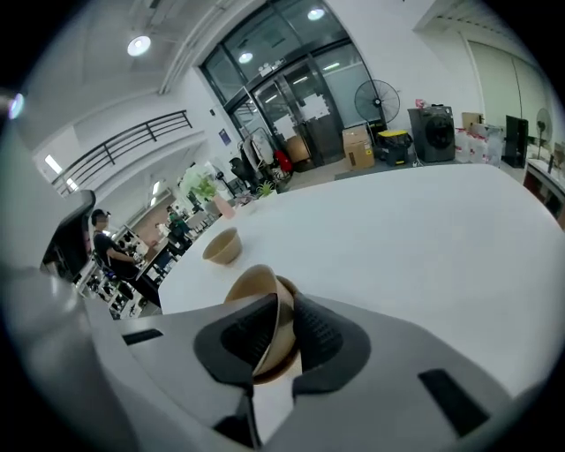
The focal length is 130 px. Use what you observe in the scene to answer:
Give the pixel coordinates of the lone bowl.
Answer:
[221,247]

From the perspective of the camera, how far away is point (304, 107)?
2509 millimetres

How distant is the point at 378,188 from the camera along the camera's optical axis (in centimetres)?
27.9

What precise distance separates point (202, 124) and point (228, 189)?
2.414 m

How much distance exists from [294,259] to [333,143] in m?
3.613

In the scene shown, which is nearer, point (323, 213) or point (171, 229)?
point (323, 213)

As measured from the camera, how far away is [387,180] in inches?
11.19

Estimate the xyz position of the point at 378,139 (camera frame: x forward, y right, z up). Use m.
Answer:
(1.794, 1.593, 1.561)

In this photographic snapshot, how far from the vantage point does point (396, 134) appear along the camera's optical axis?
56.66 inches

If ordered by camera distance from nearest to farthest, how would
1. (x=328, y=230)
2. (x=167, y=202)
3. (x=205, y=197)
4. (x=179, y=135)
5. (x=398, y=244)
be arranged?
(x=398, y=244) → (x=328, y=230) → (x=205, y=197) → (x=179, y=135) → (x=167, y=202)

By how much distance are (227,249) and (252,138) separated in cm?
356.0

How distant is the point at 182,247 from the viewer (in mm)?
3229

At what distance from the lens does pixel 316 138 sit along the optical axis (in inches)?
116.28

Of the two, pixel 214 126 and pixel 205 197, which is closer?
pixel 205 197

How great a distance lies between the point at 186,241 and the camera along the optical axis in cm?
329.9

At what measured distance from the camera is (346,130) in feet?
7.841

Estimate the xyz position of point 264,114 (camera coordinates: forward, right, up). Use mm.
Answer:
(2908, -580, 3058)

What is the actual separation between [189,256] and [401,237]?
0.707 meters
